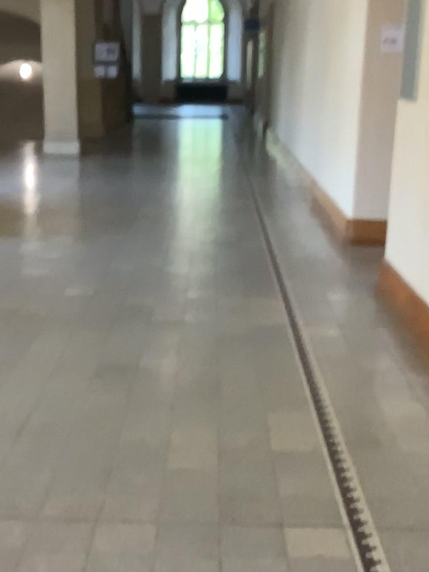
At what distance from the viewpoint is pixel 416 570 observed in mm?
2691

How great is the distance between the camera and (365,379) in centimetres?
438

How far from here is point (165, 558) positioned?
273 centimetres

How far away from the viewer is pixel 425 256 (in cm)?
503

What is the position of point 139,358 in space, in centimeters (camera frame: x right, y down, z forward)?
(-38, 37, 463)

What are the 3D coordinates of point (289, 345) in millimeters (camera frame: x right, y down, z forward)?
(396, 318, 4896)

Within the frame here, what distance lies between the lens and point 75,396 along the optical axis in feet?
13.3

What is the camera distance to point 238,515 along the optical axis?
301cm

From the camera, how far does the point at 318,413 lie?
12.9ft

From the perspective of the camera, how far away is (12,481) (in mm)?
3201

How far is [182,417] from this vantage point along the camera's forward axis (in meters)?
3.86
